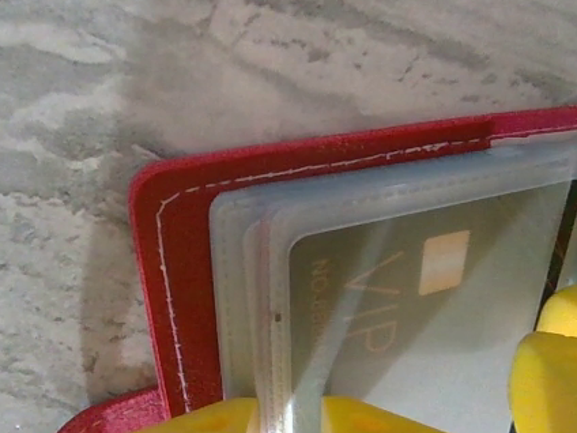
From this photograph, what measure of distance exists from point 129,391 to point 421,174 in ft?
0.197

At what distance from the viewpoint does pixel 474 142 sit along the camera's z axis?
87 mm

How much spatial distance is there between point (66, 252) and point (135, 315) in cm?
1.5

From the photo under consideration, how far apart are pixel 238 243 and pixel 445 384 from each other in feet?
0.180

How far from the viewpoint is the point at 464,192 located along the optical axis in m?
0.085

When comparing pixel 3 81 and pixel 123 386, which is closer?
pixel 3 81

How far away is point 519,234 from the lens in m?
0.094

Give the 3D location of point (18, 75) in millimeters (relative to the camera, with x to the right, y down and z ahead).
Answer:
(-32, -17, 63)

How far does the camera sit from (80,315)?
0.080m

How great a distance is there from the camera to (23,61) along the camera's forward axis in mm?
63

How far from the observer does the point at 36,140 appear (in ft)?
0.220

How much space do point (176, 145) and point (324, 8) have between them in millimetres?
27

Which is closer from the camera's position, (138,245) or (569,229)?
(138,245)

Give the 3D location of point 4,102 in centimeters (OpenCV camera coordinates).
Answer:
(-3.4, -1.4, 6.4)

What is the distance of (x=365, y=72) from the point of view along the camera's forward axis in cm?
7.8

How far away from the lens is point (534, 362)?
85 mm

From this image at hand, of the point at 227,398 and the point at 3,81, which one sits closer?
the point at 3,81
